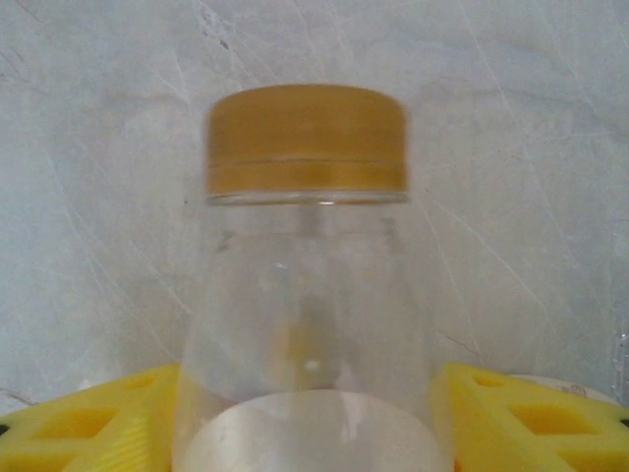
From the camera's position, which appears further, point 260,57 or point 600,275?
point 600,275

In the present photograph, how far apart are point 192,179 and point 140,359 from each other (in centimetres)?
5.1

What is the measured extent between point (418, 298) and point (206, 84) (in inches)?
3.33

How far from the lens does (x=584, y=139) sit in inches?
4.74

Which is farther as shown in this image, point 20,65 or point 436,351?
point 436,351

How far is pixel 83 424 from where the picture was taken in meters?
0.070

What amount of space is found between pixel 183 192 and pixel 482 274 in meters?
0.091

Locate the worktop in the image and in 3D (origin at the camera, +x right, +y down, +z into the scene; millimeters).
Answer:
(98, 147), at (-53, -23, 97)

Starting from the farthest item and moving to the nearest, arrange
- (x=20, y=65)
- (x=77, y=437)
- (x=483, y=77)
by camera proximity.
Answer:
(x=483, y=77) > (x=20, y=65) > (x=77, y=437)

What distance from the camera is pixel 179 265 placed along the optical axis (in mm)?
103

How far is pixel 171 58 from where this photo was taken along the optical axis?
9.8cm

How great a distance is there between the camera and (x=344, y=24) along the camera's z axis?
0.105 meters

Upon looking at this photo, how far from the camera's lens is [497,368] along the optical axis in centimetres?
12.3

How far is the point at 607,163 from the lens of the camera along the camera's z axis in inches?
4.82

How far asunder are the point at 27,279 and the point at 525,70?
151 millimetres

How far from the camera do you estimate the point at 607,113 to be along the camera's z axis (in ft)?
0.396

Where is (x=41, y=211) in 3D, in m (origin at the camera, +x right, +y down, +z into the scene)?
(-0.067, -0.006, 0.096)

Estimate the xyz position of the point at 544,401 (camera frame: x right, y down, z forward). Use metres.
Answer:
(0.043, 0.030, 0.070)
